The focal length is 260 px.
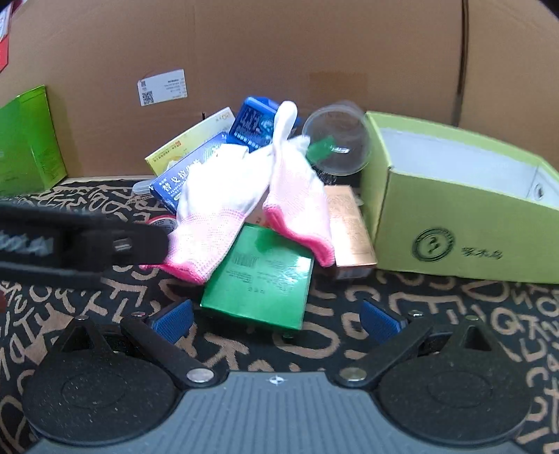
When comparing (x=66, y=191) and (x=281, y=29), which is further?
(x=66, y=191)

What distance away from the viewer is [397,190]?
5.81 inches

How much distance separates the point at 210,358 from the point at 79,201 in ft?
1.094

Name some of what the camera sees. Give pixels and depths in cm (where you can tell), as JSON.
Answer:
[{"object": "open lime-green cardboard box", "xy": [454, 224], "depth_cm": 15.0}, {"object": "clear plastic cup", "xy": [337, 140]}, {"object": "brown cardboard wall", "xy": [280, 52], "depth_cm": 24.9}, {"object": "glossy green box", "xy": [260, 283], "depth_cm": 15.3}]

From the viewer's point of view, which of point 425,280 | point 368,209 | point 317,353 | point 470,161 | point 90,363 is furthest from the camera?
point 470,161

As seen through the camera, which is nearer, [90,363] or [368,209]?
[90,363]

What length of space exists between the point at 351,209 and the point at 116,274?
0.210m

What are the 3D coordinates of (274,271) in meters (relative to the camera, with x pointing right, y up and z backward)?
(-0.001, -0.021, -0.158)

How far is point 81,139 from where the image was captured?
352 mm

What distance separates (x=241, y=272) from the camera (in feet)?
0.510

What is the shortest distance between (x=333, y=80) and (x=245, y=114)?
0.121 m

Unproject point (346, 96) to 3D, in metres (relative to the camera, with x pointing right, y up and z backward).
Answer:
(0.084, 0.169, -0.272)

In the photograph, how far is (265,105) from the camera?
0.228 meters

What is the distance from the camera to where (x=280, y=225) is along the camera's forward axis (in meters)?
0.157

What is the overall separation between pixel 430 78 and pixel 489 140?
0.106 metres

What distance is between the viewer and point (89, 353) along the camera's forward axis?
0.055 meters

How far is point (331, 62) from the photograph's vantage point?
248mm

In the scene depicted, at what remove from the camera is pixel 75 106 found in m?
0.311
